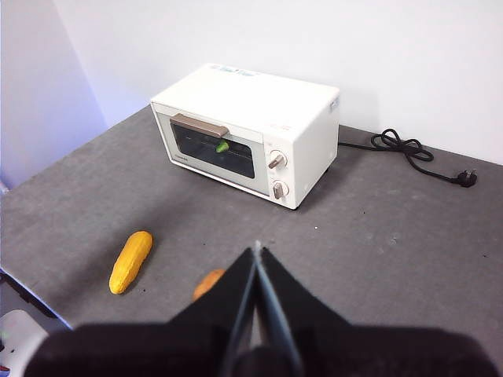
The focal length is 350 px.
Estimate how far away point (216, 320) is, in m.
0.08
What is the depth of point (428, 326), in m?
0.56
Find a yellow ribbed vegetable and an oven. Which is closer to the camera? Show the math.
Yellow ribbed vegetable: at (131, 261), depth ≈ 66.1 cm
Oven: at (259, 94), depth ≈ 73.9 cm
Comparison: 66.1 < 73.9
Closer to the camera: yellow ribbed vegetable
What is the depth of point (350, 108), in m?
0.93
